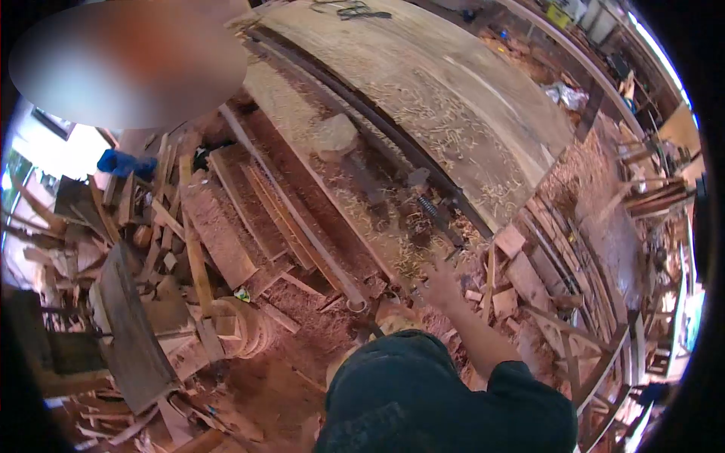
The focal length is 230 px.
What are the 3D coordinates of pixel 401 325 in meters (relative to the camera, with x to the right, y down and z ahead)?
(0.124, 0.261, 0.595)

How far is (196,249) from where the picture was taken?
1.189 meters

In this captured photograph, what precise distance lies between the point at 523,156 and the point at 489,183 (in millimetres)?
227

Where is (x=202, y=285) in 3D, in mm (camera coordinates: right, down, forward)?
(-877, 317, 1084)

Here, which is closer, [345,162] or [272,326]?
[345,162]

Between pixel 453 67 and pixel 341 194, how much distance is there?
0.725m

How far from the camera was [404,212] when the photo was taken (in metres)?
0.650

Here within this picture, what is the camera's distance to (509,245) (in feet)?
4.399

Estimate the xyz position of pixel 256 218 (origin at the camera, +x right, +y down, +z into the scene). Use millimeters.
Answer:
(-554, -64, 1193)

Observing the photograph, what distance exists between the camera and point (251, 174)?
4.162ft

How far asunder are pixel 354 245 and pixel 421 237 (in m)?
0.662

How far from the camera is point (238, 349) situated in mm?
1027

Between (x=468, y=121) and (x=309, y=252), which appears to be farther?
(x=309, y=252)

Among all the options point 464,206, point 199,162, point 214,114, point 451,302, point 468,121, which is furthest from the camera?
point 214,114

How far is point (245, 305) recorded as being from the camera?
1.069m

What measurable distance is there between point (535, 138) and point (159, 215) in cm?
238.1

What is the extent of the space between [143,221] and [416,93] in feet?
8.187

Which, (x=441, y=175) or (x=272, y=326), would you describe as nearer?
(x=441, y=175)

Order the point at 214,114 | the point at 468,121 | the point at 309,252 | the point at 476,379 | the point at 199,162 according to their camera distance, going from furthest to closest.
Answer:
the point at 214,114, the point at 199,162, the point at 309,252, the point at 468,121, the point at 476,379

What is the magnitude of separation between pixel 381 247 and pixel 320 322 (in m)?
0.875

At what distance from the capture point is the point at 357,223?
654mm

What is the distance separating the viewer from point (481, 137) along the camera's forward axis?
64.1 centimetres

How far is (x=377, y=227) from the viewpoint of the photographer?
647 mm
